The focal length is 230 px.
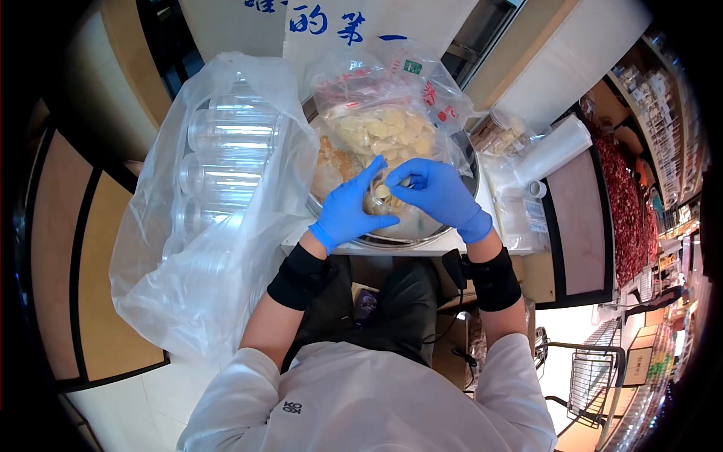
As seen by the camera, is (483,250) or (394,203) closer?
(483,250)

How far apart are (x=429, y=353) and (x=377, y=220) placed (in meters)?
0.40

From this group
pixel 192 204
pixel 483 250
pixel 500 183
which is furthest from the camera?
pixel 500 183

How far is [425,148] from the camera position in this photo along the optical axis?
1.672ft

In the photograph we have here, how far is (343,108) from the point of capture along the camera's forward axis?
53.6 cm

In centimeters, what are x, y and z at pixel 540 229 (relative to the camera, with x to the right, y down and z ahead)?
(57.3, 1.6, 59.9)

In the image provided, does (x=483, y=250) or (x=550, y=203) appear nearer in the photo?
(x=483, y=250)

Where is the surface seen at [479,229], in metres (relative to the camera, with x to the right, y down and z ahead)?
(0.148, 0.007, 0.278)

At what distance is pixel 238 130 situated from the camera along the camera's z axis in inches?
13.43

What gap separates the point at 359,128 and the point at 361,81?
179 millimetres

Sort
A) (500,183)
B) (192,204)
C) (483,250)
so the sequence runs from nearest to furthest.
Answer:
1. (483,250)
2. (192,204)
3. (500,183)

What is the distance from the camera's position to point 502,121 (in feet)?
1.69

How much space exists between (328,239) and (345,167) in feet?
0.81

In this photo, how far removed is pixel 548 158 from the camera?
21.11 inches

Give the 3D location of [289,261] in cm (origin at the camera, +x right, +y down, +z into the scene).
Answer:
(-11.9, 5.8, 34.3)

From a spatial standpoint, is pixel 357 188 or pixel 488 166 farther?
pixel 488 166

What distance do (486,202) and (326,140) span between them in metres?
0.47

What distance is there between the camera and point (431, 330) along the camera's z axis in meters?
0.55

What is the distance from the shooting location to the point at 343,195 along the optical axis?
13.76 inches

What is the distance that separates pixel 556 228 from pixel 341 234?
712mm

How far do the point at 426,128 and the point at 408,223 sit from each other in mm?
228

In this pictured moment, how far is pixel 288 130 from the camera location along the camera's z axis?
0.38 metres

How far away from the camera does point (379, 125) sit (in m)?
0.46
